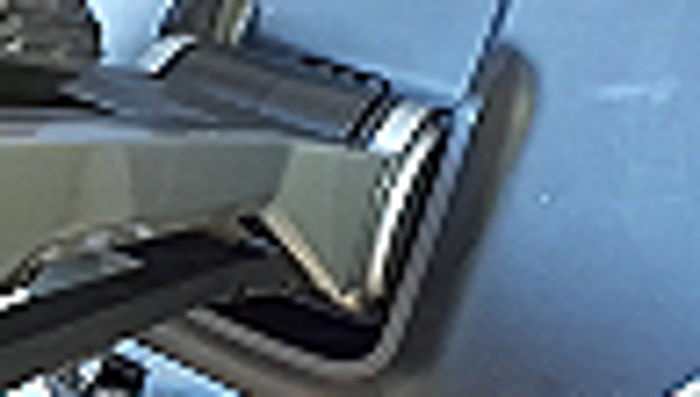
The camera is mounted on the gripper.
Determine the distance from the spot at (523, 277) to the spot at (400, 97). Measure in centimeters. Leave out the unit. -> 13.0
Determine the distance from the spot at (501, 205) to the spot at (104, 205). Measure in centimeters. Leave out the unit. -> 26.9
Determine the distance from the spot at (205, 364) to the spot at (537, 378). Measure in centimeters. Leave out the unit. -> 22.0
Farther one, the spot at (321, 46) or the spot at (537, 378)? -> spot at (321, 46)
Tell me if the spot at (501, 205) is nearer to the camera than 20 cm. -> no
checking depth order, the spot at (523, 277) or the spot at (104, 205) nearer the camera? -> spot at (104, 205)
How far does the spot at (400, 97) lie from the point of view of this shot? Measure in centimeters. Leave out the unit. -> 37.2
